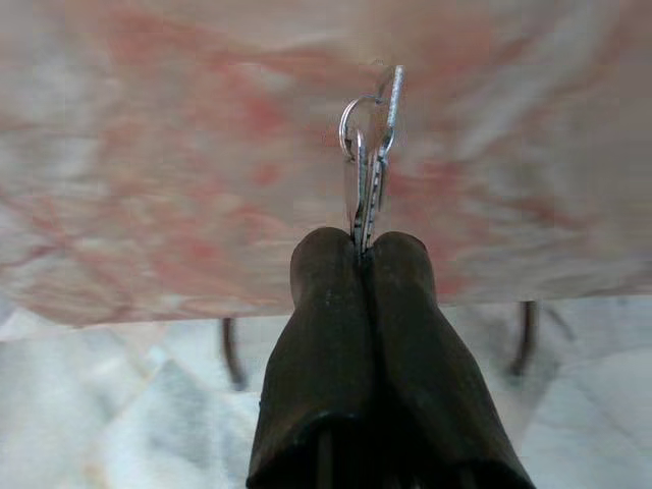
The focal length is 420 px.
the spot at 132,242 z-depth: 14.4 inches.
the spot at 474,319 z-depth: 29.4 inches.
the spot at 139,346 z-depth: 30.4 inches.
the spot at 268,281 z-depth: 17.2 inches.
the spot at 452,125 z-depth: 10.0 inches.
